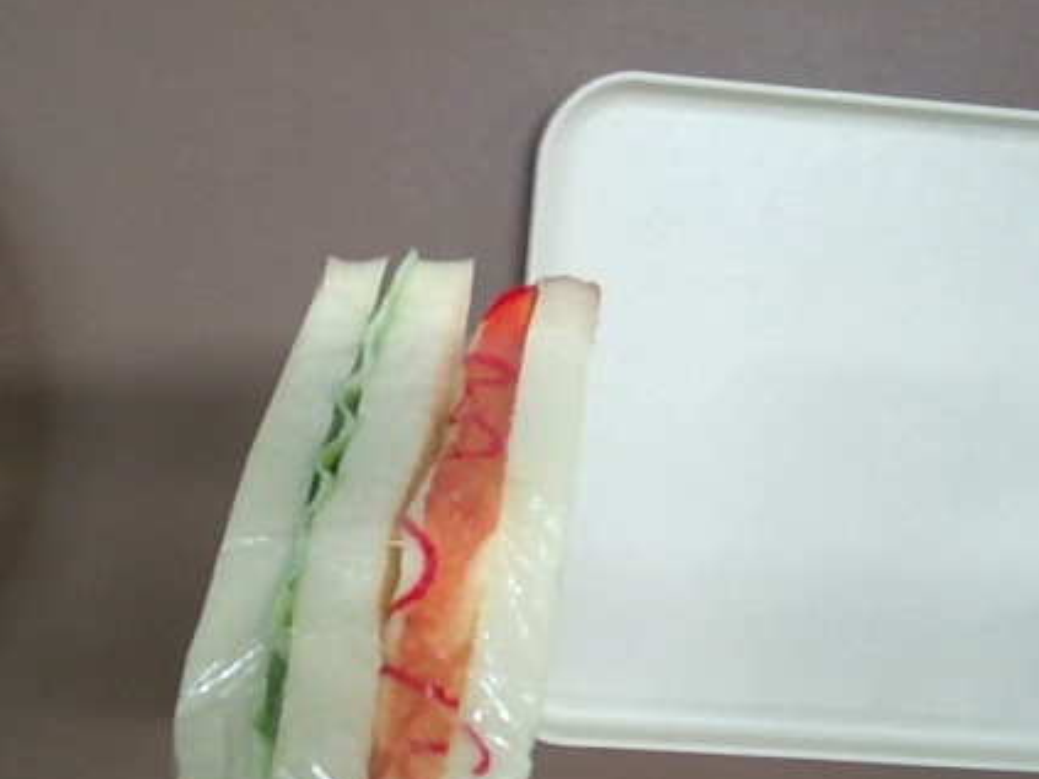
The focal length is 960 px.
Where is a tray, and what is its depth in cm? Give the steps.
Pixel: (912, 416)
Endpoints: (876, 763), (915, 101)
Size in the image = √((915 − 876)² + (763 − 101)²) = 663 px
Real size ≈ 27.7 cm
Distance = focal length × real size / size in the image = 960 × 27.7 / 663 = 40.1 cm
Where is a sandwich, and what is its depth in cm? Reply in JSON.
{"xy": [386, 657], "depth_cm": 12.7}
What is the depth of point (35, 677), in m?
0.404
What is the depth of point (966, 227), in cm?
36.9
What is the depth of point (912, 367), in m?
0.381
